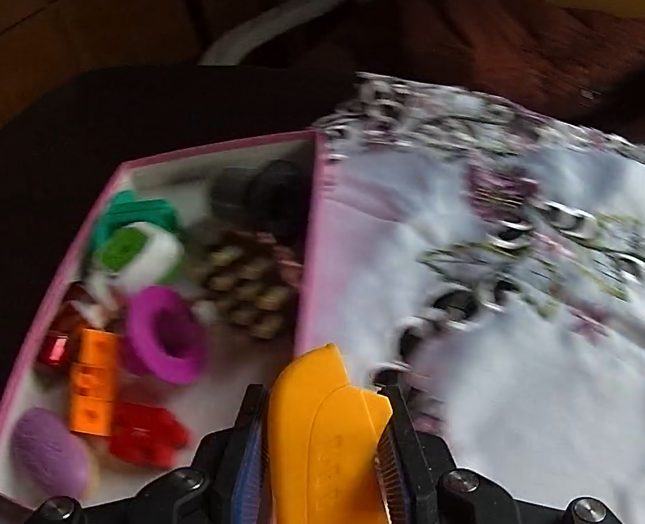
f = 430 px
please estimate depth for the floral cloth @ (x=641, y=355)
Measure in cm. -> about 20.3 centimetres
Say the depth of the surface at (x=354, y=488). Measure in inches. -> about 3.6 inches
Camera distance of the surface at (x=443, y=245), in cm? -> about 28.3 centimetres
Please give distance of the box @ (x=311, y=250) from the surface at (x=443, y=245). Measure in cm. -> about 9.6 centimetres
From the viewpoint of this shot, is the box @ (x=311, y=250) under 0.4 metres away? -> yep
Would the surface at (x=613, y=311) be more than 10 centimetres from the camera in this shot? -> yep
